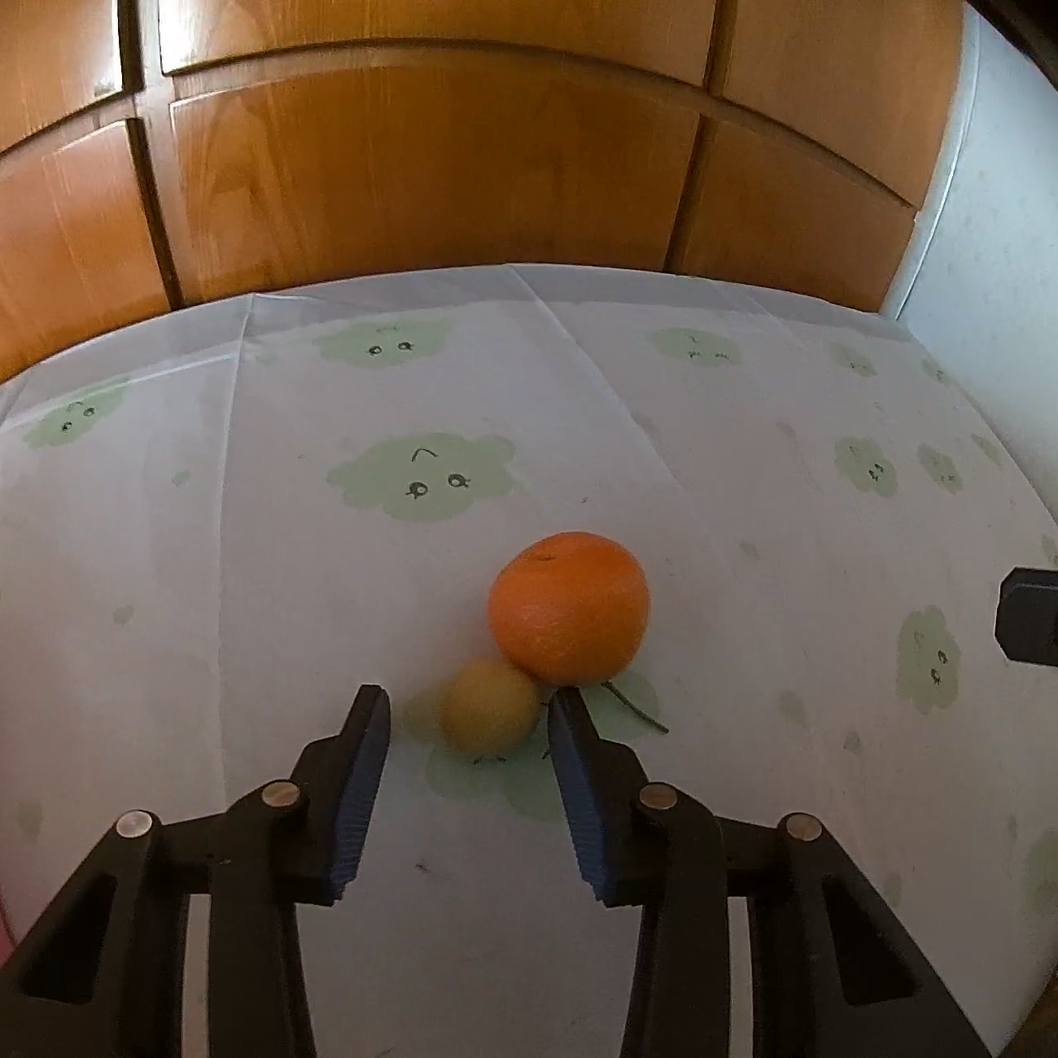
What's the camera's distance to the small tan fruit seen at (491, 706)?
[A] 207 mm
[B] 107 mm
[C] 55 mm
[B]
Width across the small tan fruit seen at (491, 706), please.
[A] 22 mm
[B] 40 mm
[A]
